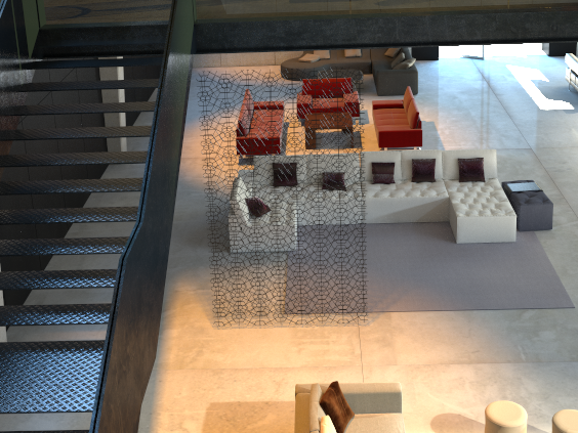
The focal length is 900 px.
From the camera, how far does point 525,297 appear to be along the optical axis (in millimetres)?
11717

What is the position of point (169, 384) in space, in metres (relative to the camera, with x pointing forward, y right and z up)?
(10.35, -1.32, -1.84)

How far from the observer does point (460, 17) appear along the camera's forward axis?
975 centimetres

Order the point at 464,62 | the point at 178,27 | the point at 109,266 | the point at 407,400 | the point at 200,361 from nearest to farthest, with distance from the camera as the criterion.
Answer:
1. the point at 178,27
2. the point at 407,400
3. the point at 200,361
4. the point at 109,266
5. the point at 464,62

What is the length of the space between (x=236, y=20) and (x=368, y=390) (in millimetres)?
4133

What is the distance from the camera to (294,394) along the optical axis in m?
10.1

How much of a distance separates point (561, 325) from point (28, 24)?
7130 millimetres

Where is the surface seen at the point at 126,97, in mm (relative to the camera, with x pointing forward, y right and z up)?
(18215, -3317, 2421)

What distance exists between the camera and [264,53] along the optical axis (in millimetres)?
22815

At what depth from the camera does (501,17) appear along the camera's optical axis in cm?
974

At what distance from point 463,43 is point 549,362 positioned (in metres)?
3.72

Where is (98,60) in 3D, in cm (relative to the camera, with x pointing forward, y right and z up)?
(968, -207, 169)

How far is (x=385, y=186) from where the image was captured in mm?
14122

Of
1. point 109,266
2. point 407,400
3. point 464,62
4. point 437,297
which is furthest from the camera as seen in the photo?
point 464,62

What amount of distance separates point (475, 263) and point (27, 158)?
650 cm

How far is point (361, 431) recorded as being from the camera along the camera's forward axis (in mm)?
8829

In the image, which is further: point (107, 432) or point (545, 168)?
point (545, 168)

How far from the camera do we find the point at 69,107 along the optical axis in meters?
9.20

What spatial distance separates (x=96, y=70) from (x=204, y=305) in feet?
19.3

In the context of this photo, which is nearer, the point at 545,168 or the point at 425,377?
the point at 425,377

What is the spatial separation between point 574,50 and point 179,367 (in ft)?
51.9

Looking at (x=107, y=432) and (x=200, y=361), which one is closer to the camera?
(x=107, y=432)

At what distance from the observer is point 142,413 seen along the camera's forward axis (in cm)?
990
